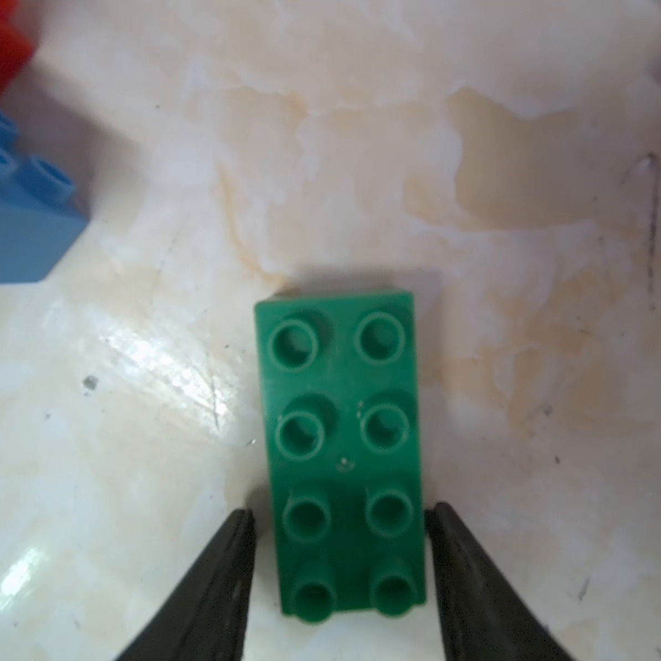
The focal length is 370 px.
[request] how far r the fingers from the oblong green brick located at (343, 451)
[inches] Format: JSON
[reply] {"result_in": 1.2}
